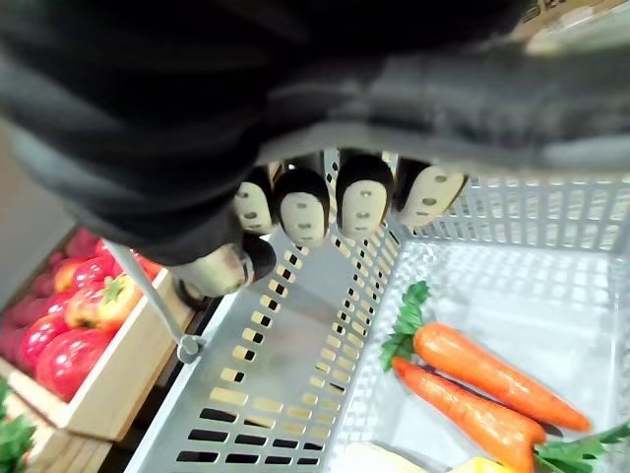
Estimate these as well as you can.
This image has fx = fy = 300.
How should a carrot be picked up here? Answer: Gently, around its thick middle
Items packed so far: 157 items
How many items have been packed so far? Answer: 157 items
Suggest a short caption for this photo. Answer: Robot hand above a basket of carrots
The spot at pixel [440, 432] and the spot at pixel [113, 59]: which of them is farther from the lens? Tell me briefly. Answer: Farther: the spot at pixel [440, 432]
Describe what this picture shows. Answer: A black robotic hand with pale fingertip pads hovers over a grey slotted basket holding carrots, beside a wooden crate of red produce.
